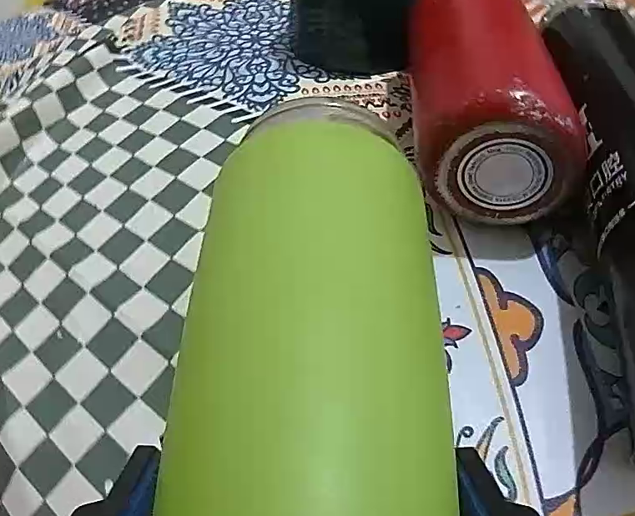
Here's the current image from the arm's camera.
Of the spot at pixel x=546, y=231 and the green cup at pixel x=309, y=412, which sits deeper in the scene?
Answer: Looks like the spot at pixel x=546, y=231.
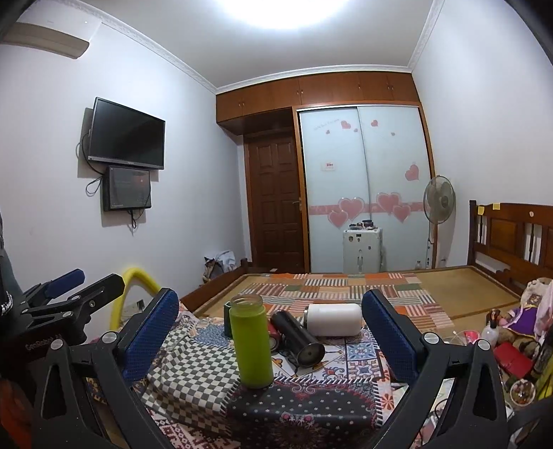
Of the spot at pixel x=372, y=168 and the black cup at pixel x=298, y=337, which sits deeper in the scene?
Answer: Looks like the spot at pixel x=372, y=168.
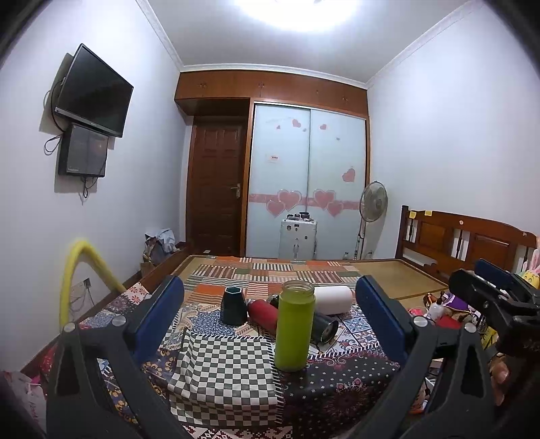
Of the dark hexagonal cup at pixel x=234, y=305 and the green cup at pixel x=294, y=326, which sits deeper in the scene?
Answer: Looks like the dark hexagonal cup.
